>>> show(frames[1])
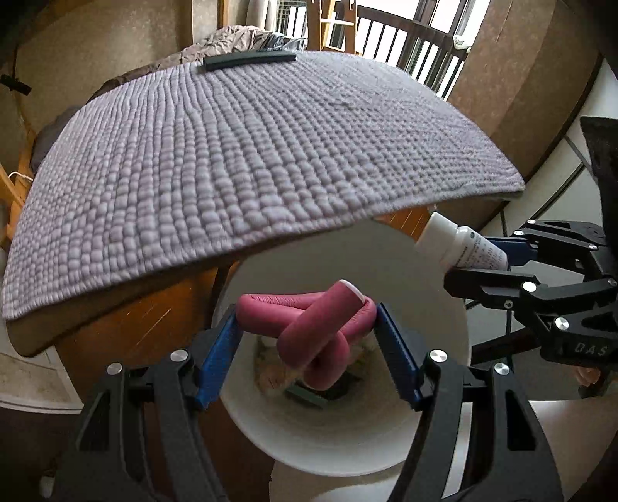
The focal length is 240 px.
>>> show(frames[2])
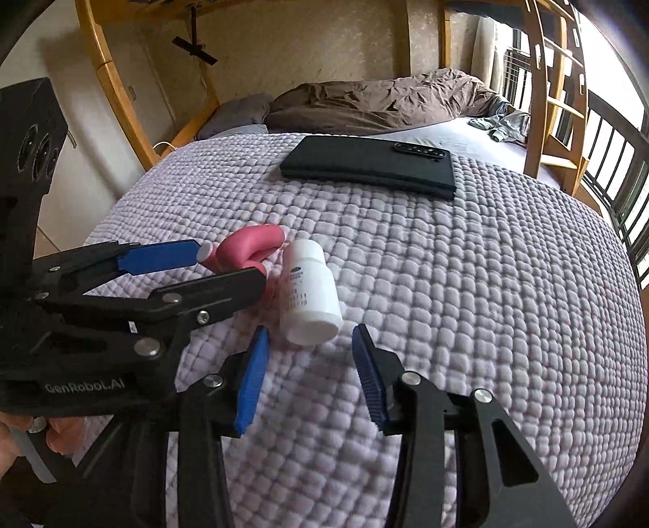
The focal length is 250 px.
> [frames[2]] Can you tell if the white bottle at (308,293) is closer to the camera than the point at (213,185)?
yes
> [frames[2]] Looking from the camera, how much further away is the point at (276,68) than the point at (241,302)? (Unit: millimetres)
1434 millimeters
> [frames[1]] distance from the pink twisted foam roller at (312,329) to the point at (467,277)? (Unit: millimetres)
107 millimeters
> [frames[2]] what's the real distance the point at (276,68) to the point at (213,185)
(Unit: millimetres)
2073 millimeters
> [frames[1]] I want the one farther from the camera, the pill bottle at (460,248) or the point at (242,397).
the point at (242,397)
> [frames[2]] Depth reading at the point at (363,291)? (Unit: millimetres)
147 millimeters
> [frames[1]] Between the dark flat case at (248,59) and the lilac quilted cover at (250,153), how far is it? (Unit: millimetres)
268 millimeters
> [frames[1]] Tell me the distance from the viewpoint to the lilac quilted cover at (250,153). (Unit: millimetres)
176 millimeters
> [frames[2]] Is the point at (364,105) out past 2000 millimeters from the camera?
no
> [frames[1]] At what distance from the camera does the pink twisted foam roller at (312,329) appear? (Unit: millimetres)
85 millimeters
